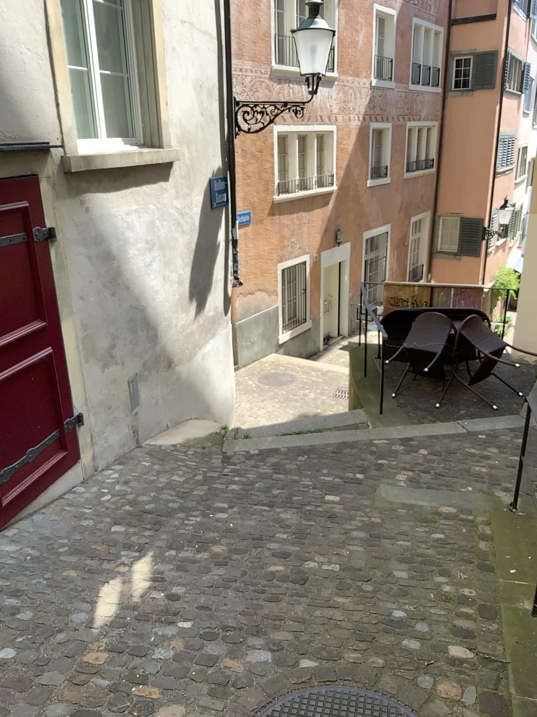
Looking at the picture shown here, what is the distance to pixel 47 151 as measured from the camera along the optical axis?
3604mm

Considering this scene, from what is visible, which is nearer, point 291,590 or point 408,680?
point 408,680

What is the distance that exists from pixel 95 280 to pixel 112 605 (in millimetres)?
2245

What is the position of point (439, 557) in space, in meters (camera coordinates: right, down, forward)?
(0.93, 1.11, 3.30)

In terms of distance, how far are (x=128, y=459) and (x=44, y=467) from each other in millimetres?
986

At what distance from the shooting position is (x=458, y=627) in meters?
2.68

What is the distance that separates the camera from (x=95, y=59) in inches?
173

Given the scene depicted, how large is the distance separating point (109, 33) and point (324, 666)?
445 cm

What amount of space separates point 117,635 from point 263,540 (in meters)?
1.10

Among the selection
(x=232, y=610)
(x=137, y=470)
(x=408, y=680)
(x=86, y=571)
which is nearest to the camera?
(x=408, y=680)

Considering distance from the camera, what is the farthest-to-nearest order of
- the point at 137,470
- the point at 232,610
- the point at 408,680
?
1. the point at 137,470
2. the point at 232,610
3. the point at 408,680

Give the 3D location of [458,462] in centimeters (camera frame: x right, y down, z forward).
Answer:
(156, 87, 496)

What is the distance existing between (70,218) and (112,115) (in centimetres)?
118

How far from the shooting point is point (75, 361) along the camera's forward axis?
4004mm

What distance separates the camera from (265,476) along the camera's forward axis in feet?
15.1

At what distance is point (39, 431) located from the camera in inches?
148

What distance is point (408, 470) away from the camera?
474 cm

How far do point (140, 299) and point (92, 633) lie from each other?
9.11ft

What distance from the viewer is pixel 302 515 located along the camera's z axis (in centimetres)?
386

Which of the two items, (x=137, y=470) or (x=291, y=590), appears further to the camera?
(x=137, y=470)

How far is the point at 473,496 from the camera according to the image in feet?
13.8

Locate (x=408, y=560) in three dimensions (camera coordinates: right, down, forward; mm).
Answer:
(756, 1109, 3268)
